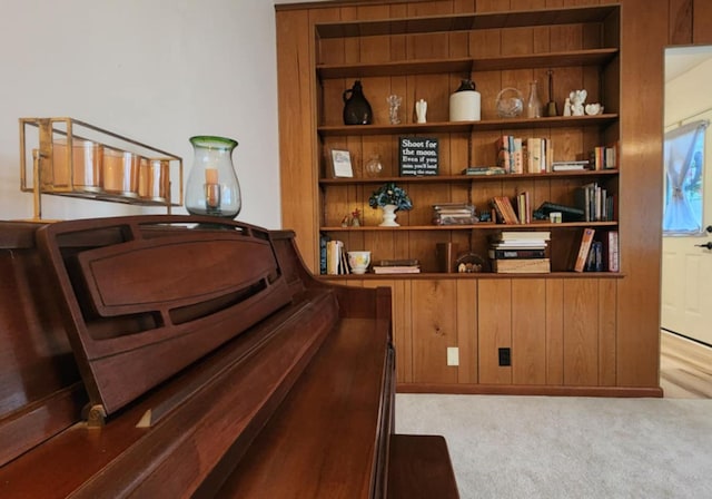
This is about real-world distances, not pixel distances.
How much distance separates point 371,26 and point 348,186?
1.04 m

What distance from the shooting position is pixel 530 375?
8.10 feet

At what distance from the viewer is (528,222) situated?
2.51m

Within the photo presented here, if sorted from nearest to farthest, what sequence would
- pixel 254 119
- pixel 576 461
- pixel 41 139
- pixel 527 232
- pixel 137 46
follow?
pixel 41 139 → pixel 137 46 → pixel 576 461 → pixel 254 119 → pixel 527 232

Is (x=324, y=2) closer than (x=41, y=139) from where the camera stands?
No

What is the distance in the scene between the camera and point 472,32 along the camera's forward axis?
8.64 ft

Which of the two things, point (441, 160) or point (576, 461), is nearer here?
point (576, 461)

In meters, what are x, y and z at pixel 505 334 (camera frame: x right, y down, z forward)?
(0.93, 0.53, 2.46)

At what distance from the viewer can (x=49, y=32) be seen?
2.91 feet

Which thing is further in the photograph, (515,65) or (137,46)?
(515,65)

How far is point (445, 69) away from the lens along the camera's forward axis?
8.62ft

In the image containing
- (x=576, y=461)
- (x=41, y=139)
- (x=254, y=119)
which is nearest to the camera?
(x=41, y=139)

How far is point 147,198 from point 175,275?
366 mm

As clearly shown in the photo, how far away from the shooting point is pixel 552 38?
2592mm

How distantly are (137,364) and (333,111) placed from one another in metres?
2.55

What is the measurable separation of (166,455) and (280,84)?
254cm

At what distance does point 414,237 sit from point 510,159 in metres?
0.79

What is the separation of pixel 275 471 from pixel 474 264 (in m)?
2.31

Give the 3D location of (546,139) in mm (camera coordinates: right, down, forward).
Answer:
(1222, -702, 2527)

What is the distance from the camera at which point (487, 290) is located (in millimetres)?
2463

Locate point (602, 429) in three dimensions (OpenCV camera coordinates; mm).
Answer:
(1277, 931, 2045)

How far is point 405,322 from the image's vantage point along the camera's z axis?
2518mm

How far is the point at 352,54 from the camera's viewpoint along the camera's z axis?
2730mm
